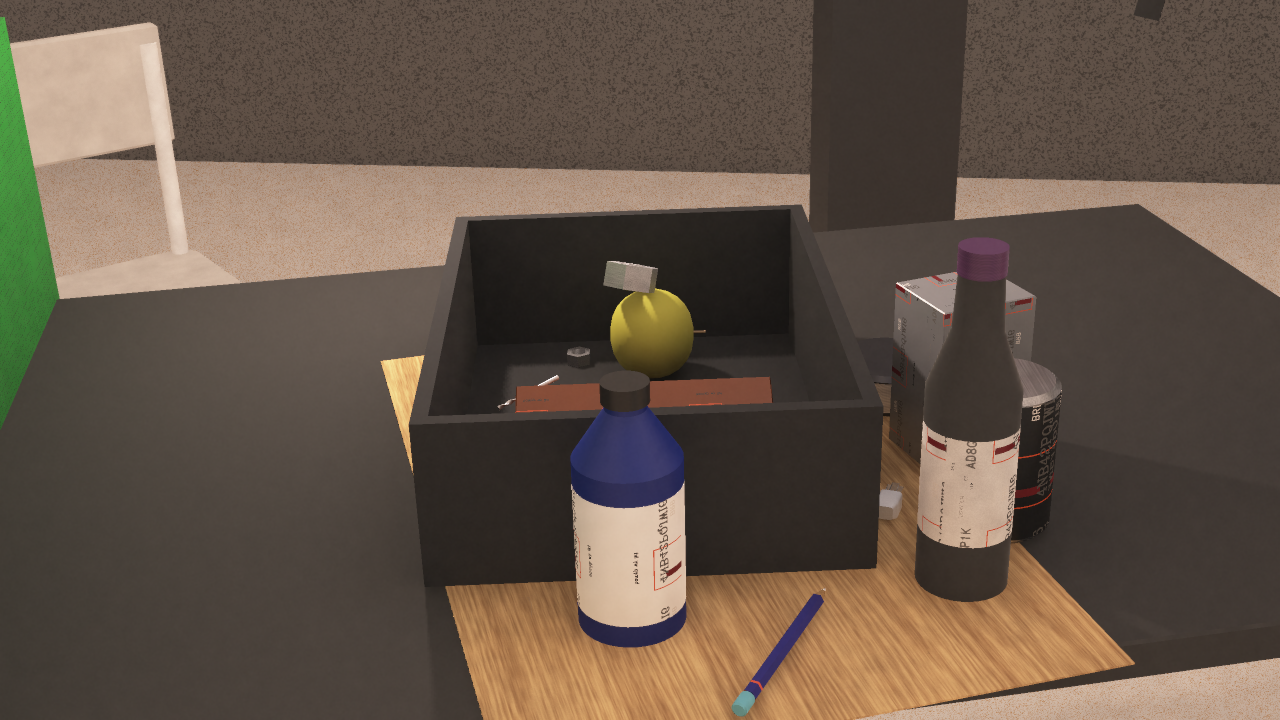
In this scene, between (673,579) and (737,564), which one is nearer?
(673,579)

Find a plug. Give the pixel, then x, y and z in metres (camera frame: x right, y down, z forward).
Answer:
[890,501], at (0.175, 0.099, 1.077)

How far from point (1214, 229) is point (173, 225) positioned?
263.1cm

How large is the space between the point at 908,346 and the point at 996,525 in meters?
0.208

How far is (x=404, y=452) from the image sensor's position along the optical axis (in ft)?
3.931

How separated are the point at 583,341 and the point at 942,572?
484 millimetres

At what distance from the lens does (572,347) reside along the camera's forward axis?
136.3 centimetres

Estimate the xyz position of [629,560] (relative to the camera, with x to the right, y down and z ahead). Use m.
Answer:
(-0.006, 0.120, 0.925)

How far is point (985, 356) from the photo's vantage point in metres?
0.927

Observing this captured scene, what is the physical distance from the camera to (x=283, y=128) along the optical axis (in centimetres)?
465.8

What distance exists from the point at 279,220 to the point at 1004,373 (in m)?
3.519

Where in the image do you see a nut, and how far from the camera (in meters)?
(630, 277), 1.245 meters

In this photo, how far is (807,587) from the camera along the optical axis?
1.007 meters

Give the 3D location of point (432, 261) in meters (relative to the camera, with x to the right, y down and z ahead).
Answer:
(-0.524, -0.249, 3.892)

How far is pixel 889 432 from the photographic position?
119.1 centimetres

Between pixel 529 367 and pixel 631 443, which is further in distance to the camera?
pixel 529 367

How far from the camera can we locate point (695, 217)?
133.0cm

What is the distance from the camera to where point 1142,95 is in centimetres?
422.7

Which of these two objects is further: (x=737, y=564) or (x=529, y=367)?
(x=529, y=367)
